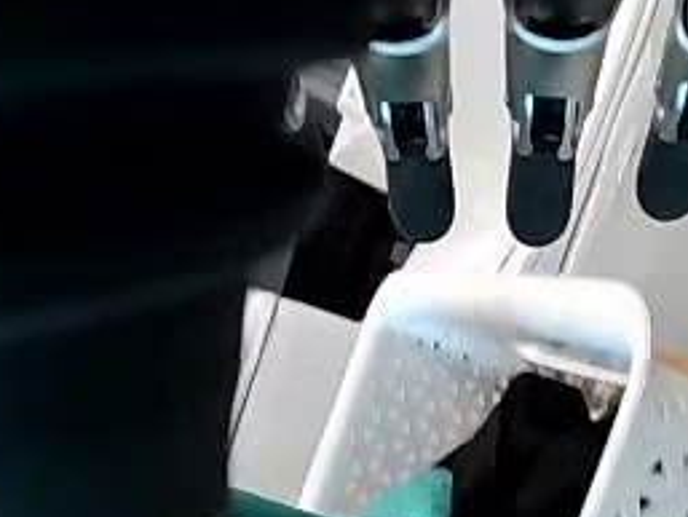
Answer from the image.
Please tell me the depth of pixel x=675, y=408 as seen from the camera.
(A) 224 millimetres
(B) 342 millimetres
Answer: A
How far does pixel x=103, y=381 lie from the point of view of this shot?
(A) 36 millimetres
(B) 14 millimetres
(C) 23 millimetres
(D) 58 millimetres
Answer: D
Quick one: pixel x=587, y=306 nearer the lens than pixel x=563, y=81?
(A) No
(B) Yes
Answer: A
